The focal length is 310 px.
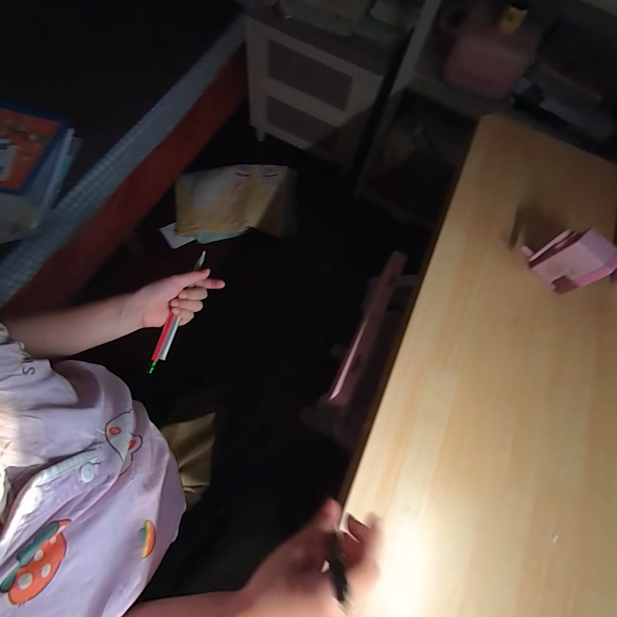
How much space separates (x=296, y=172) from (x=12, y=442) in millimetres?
1535

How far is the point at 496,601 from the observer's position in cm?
33.1

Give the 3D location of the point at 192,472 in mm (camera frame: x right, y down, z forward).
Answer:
(-188, 264, 490)

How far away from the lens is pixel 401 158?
122.7 centimetres

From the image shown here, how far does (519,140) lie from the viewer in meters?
0.564

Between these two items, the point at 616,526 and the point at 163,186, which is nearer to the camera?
the point at 616,526

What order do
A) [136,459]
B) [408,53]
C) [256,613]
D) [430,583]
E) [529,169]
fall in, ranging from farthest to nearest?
[408,53] > [529,169] > [430,583] > [136,459] > [256,613]

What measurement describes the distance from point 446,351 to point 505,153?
387 mm

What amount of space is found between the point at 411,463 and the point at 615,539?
0.831ft

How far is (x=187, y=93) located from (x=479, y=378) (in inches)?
42.21

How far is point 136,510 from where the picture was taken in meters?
0.273

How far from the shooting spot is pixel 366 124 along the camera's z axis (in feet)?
4.056

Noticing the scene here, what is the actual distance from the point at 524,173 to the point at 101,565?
2.423 feet

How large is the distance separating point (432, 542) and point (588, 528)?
19.4 centimetres

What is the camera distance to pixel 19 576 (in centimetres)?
15.2

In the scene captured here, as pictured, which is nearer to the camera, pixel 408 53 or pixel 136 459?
pixel 136 459

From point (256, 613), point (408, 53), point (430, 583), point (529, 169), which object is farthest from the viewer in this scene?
point (408, 53)

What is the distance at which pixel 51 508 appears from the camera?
17.7cm

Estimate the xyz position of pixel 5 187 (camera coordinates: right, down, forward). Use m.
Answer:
(-0.700, -0.277, 0.699)

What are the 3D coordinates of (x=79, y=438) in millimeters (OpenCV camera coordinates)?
(-165, 94, 218)

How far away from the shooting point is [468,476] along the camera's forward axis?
37.1cm

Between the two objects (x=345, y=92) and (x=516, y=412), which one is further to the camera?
(x=345, y=92)

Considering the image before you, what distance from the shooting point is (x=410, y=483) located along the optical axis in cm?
36.1
